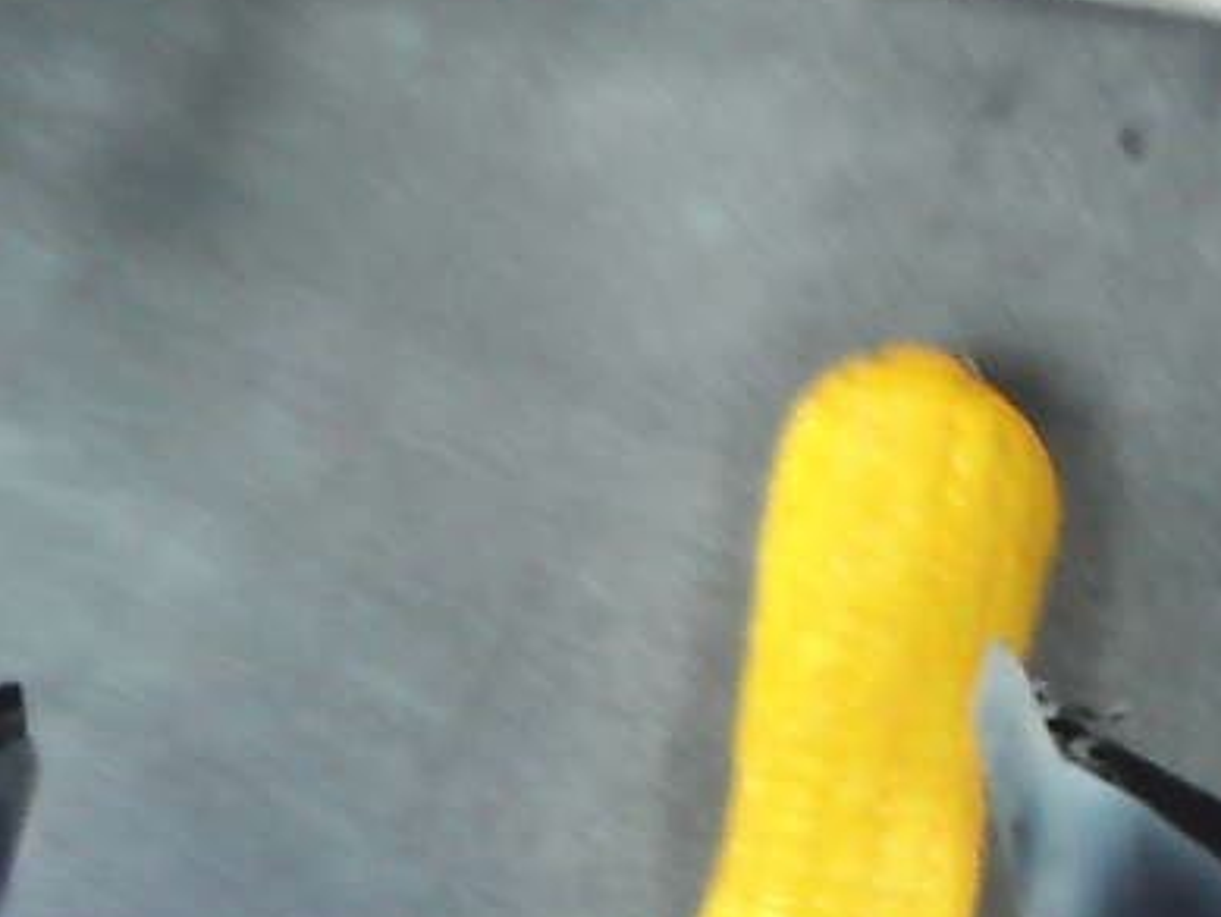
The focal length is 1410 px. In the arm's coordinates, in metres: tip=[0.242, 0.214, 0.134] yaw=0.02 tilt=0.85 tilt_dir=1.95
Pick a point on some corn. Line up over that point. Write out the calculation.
Corn: pixel (911, 519)
Where the gripper would land: (731, 849)
Error right in the picture ≈ 0.030 m
Error up in the picture ≈ 0.047 m
Picture right, in the arm's axes = (cos(yaw), sin(yaw)) = (cos(0.02), sin(0.02)) = (1.000, 0.020)
Picture up, in the arm's axes = (-sin(yaw), cos(yaw)) = (-0.020, 1.000)
Move = error right * picture right + error up * picture up = 0.030 * (1.000, 0.020) + 0.047 * (-0.020, 1.000) = (0.029, 0.048) m
Goal = tip + move = (0.242, 0.214) + (0.029, 0.048) = (0.271, 0.262) m
Length of the move = sqrt(0.029^2 + 0.048^2) = 0.056 m
Lined up to begin with (within 0.02 m)? 0.056 >= 0.02, so no
